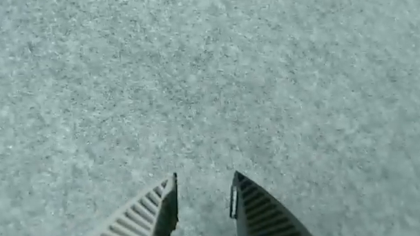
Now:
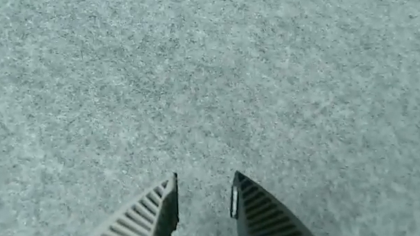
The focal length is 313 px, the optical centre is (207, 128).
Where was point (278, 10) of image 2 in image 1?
[311, 34]
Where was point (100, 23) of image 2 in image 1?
[140, 28]
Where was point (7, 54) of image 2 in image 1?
[49, 47]
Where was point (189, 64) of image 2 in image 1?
[221, 77]
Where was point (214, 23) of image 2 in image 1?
[248, 40]
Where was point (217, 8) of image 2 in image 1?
[252, 26]
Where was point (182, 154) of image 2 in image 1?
[206, 164]
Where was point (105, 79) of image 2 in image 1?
[140, 82]
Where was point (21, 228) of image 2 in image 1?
[48, 217]
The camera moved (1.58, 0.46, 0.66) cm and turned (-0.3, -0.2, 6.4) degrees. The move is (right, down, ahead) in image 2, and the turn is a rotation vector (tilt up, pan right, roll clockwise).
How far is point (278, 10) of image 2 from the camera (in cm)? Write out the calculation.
In image 1: (311, 34)
Lens distortion: small
Without the rotation = (311, 34) rotated by (0.3, 0.2, -6.4) degrees = (301, 21)
Parallax in x = 301 - 278 = 23 px
Pixels from centre = 301 - 207 = 94 px
Depth = (focal length * move right - pixels from centre * move ahead) / parallax = (313 * 1.58 - 94 * 0.66) / 23 = (494.54 - 62.04) / 23 = 432.5 / 23 = 18.8 cm
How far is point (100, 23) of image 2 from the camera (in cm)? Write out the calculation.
In image 1: (140, 28)
Lens distortion: small
Without the rotation = (140, 28) rotated by (0.3, 0.2, -6.4) degrees = (130, 34)
Parallax in x = 130 - 100 = 30 px
Pixels from centre = 130 - 207 = -77 px
Depth = (focal length * move right - pixels from centre * move ahead) / parallax = (313 * 1.58 - (-77) * 0.66) / 30 = (494.54 - (-50.82)) / 30 = 545.36 / 30 = 18.2 cm
